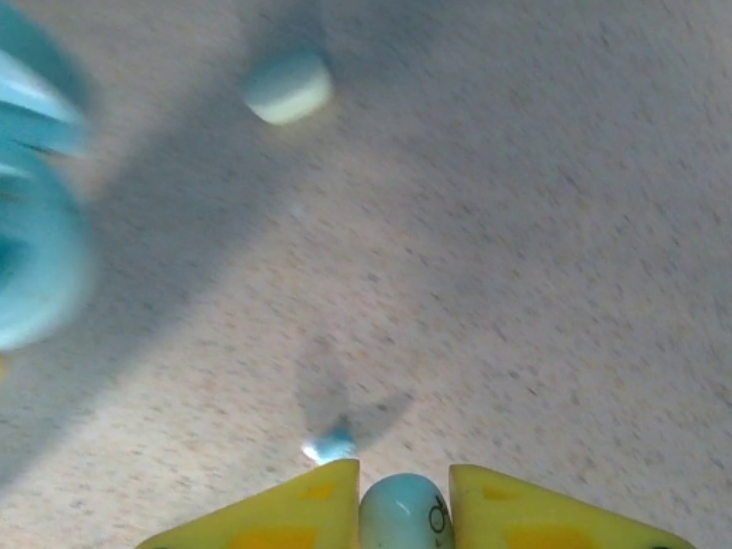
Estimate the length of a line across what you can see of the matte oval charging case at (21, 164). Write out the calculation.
Physical size ≈ 5.9 cm
Edges: (21, 16), (21, 346)
Apparent size = 346 - 16 = 330 px
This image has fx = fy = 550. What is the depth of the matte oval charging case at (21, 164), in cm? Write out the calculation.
Depth = focal length · physical size / apparent size = 550 · 5.9 / 330 = 9.8 cm
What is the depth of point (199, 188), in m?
0.383
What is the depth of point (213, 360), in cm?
33.3
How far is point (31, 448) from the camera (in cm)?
35.0
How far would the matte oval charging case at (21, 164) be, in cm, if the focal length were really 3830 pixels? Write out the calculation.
Depth = focal length · physical size / apparent size = 3830 · 5.9 / 330 = 68.5 cm
